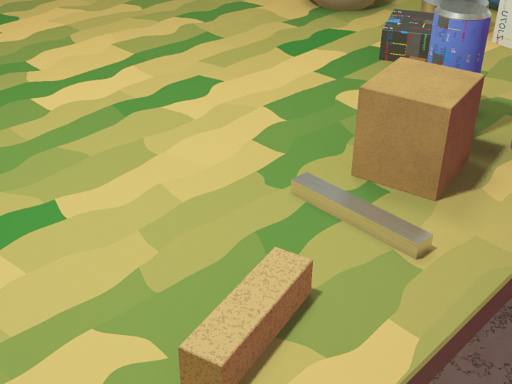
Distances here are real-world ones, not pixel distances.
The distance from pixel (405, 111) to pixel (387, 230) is 110 millimeters.
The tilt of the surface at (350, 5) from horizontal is 48 deg.
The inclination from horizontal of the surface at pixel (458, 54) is 90 deg.
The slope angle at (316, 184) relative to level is 0 deg.
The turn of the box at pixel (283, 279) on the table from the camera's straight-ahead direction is 30 deg.
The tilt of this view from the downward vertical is 59 deg.
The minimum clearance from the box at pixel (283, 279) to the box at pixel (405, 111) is 172 millimeters.
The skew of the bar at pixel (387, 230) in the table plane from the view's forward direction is 44 deg.
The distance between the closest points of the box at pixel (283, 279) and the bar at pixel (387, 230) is 90 millimeters.
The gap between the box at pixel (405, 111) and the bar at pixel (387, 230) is 45 millimeters.
